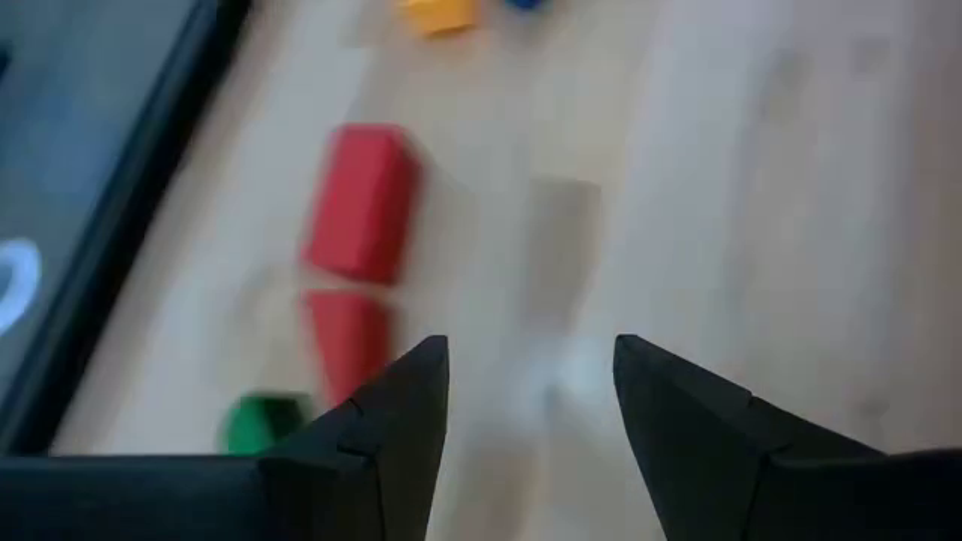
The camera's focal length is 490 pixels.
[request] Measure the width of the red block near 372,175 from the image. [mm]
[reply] It measures about 36 mm.
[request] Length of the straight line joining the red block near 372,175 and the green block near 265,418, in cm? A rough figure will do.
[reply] I get 10 cm.
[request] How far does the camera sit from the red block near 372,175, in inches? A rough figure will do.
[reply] Maybe 8 in.
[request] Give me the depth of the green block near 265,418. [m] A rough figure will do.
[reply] Approximately 0.17 m.
